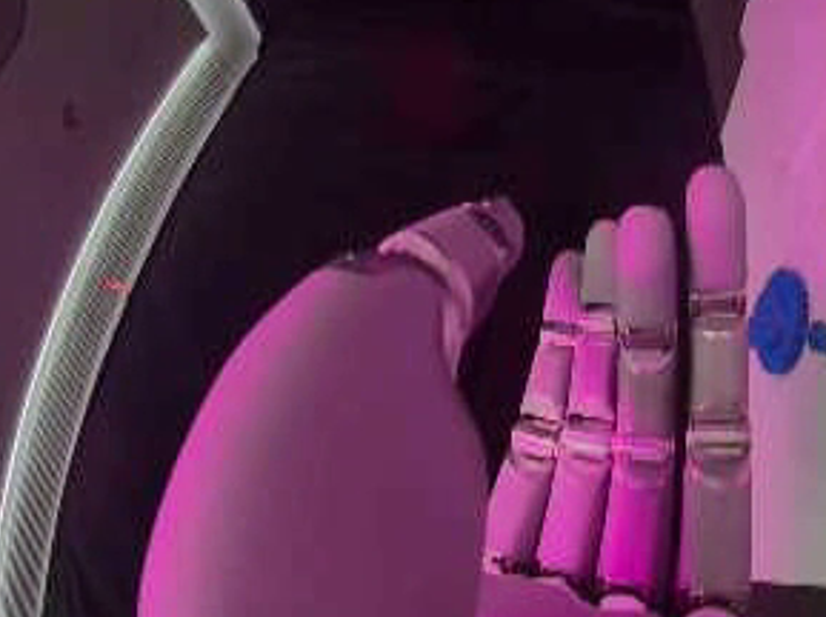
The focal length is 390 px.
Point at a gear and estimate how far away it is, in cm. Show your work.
Position in the image: (781, 315)
Edge pixels: (774, 272), (784, 372)
Apparent size = sqrt((784 - 774)^2 + (372 - 272)^2) = 100 px
Actual size: about 5.4 cm
Distance = focal length * actual size / apparent size = 390 * 5.4 / 100 = 21.1 cm
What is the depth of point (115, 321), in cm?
113.9
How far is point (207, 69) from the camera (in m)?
1.390
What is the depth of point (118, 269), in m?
1.148
